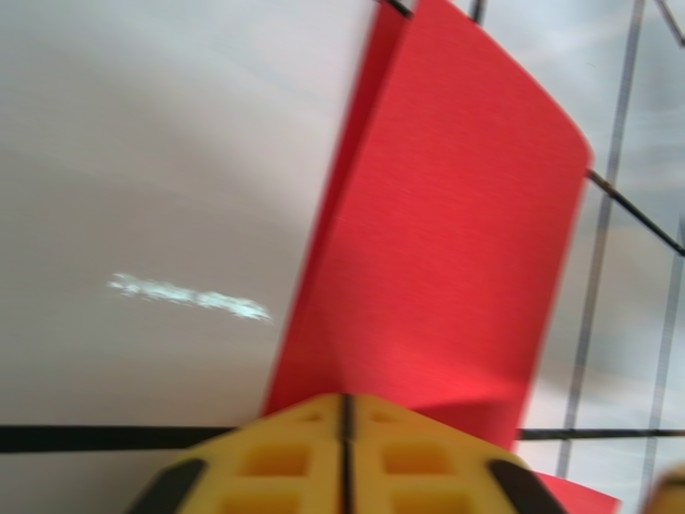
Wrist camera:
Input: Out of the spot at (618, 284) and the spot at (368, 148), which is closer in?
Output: The spot at (368, 148).
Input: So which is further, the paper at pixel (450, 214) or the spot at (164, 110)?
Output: The paper at pixel (450, 214).
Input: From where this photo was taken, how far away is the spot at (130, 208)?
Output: 6.8 centimeters.
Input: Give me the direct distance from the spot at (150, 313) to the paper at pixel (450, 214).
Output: 7.8 centimeters.
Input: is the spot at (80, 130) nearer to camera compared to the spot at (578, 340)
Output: Yep.
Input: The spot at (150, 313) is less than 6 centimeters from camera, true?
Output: Nope.
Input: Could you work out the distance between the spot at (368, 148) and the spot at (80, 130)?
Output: 5.7 centimeters.
